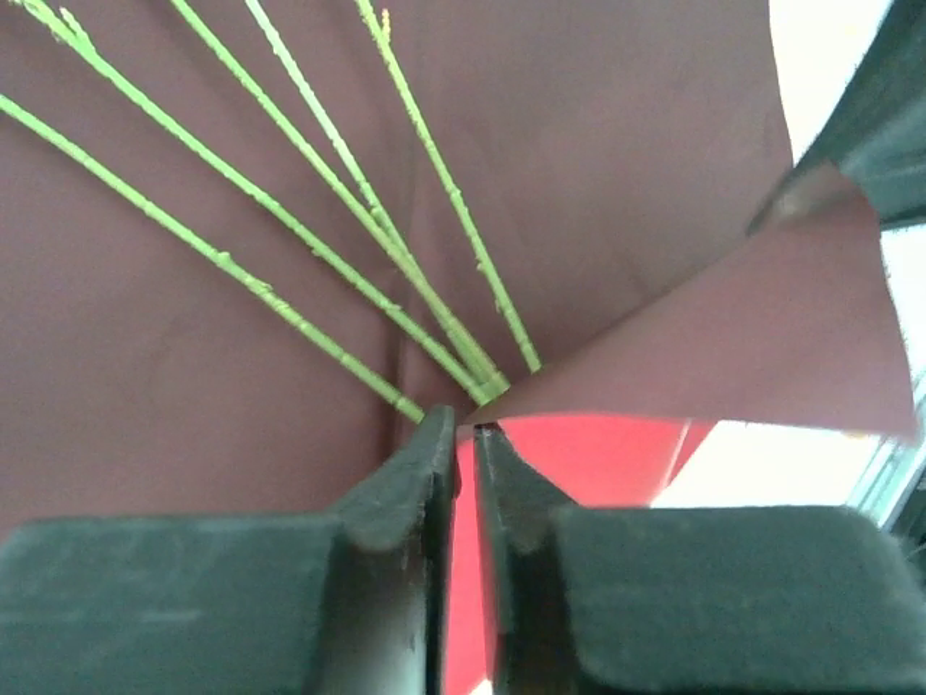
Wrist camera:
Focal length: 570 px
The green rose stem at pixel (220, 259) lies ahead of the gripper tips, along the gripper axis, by 10.4 centimetres.
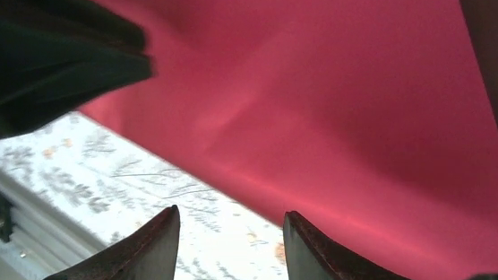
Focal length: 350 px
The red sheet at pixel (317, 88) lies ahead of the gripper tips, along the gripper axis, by 8.3 centimetres.
